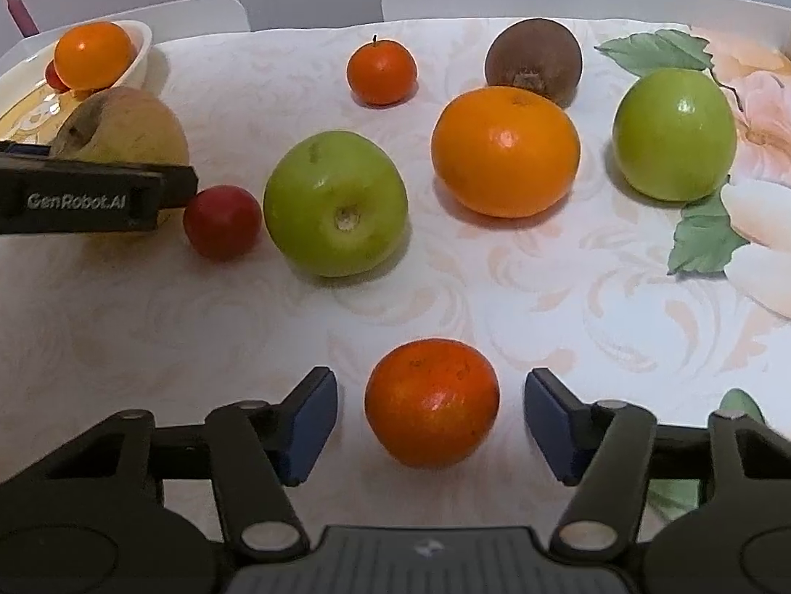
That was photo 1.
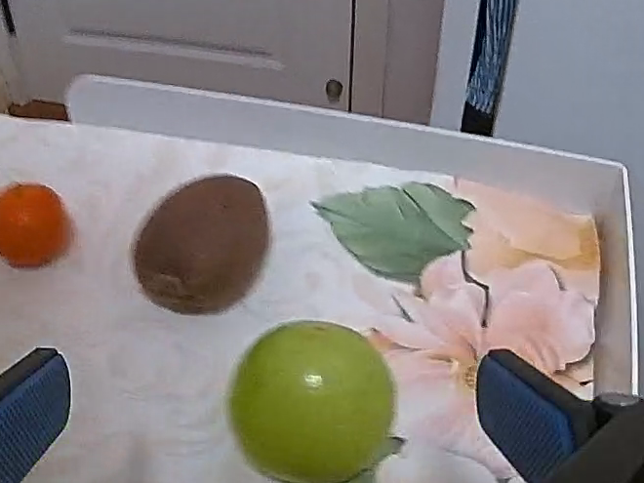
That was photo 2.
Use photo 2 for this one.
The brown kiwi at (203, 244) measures 5.5 cm across.
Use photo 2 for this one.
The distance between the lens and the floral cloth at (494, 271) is 29.3 cm.
